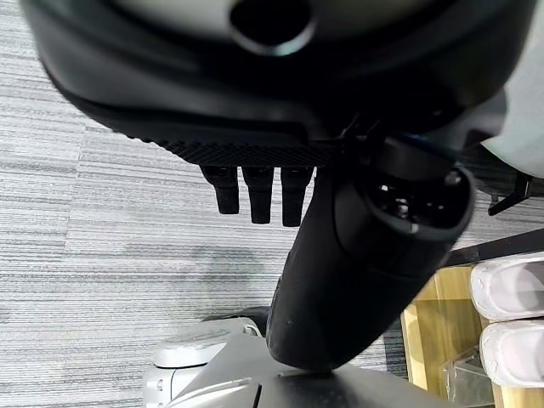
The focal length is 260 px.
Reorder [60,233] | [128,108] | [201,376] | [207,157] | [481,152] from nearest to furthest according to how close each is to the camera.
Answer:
[128,108], [207,157], [201,376], [60,233], [481,152]

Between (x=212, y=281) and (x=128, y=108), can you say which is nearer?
(x=128, y=108)

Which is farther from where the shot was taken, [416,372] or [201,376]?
[416,372]

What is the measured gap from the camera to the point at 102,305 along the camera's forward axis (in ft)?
1.525

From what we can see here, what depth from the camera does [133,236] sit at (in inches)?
19.51

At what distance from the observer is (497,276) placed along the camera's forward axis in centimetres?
33.9

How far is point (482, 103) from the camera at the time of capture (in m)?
0.054

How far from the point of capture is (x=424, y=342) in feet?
1.632

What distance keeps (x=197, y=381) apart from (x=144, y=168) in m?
0.492

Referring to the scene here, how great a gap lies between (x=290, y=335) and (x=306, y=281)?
0.030 metres

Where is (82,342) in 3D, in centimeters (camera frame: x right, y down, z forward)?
(-35.4, 22.4, 44.8)

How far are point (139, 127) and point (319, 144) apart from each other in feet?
0.146

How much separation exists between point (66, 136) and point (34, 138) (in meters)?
0.054

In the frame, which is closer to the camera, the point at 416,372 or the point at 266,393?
the point at 266,393

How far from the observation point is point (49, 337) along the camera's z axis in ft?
1.442

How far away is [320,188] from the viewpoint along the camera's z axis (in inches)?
2.60

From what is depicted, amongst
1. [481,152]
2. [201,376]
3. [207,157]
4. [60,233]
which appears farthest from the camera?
[481,152]

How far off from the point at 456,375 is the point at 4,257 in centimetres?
83.3

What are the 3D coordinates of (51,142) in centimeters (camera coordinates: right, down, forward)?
(-44.6, -13.8, 48.9)

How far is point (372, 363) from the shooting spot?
56.7cm

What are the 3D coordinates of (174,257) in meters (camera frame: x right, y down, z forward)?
(-0.216, 0.085, 0.505)

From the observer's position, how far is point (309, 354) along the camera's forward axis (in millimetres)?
92

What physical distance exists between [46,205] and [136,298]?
237mm
